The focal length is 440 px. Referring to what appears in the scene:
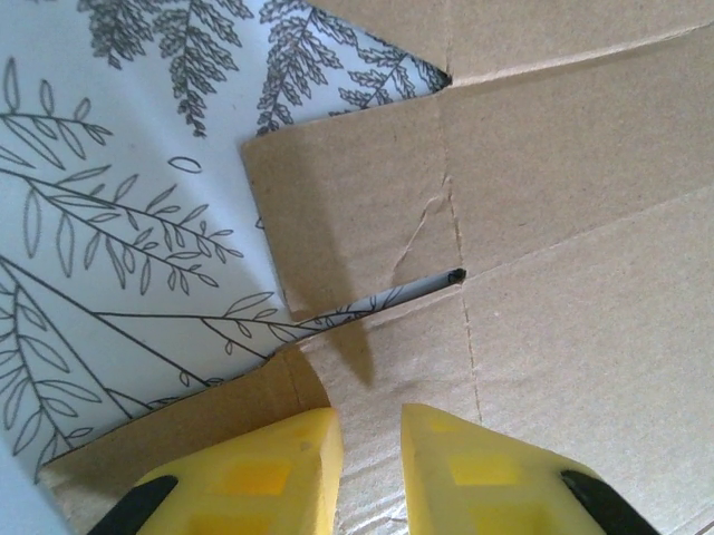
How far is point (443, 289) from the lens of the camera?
3.86 inches

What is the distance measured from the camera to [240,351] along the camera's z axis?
0.082m

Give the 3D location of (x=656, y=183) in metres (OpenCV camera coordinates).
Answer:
(0.082, -0.024, 0.119)

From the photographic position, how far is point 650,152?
0.379 feet

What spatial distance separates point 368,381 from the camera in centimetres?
9.5

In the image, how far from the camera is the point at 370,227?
0.286ft

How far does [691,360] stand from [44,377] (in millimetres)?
181

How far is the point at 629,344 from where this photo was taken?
131 millimetres

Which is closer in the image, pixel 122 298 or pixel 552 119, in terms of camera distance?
pixel 122 298

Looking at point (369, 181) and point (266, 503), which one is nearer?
point (266, 503)

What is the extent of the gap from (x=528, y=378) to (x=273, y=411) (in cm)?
6.9

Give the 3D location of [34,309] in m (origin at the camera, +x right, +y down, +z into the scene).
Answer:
(-0.051, 0.006, 0.067)

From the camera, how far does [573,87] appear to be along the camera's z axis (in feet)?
0.328

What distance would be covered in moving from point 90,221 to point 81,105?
1.7cm

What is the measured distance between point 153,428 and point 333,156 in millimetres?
60

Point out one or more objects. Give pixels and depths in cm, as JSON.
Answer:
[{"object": "cardboard", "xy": [558, 222], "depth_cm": 10.8}]

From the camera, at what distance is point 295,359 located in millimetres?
87
